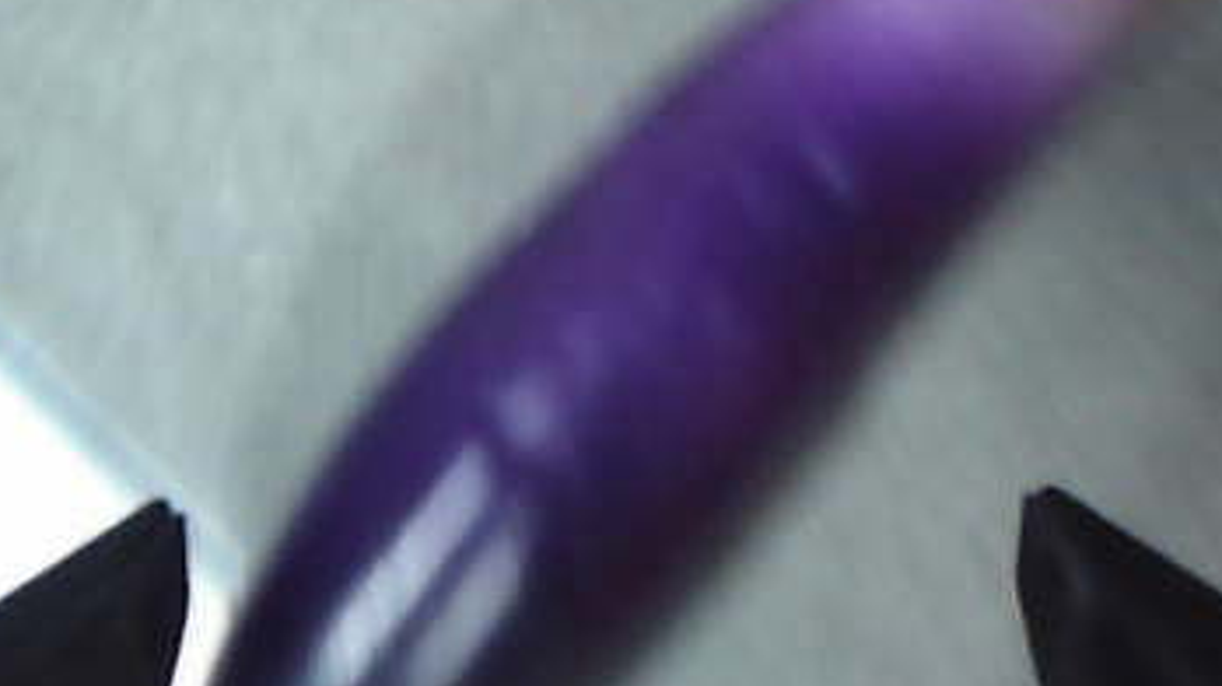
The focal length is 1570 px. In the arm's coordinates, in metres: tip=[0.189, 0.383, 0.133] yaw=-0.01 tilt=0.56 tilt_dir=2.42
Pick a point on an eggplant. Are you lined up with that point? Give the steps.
Eggplant: pixel (716, 295)
Where the gripper would land: (928, 378)
Offset right in the picture ≈ -0.022 m
Offset up in the picture ≈ 0.013 m
Picture right, in the arm's axes = (cos(yaw), sin(yaw)) = (cos(-0.01), sin(-0.01)) = (1.000, -0.010)
Picture up, in the arm's axes = (-sin(yaw), cos(yaw)) = (0.010, 1.000)
Move = offset right × picture right + offset up × picture up = -0.022 × (1.000, -0.010) + 0.013 × (0.010, 1.000) = (-0.022, 0.013) m
Goal = tip + move = (0.189, 0.383) + (-0.022, 0.013) = (0.167, 0.396) m
Length of the move = √((-0.022)² + 0.013²) = 0.026 m
Lined up (within 0.02 m)? 0.026 ≥ 0.02, so no
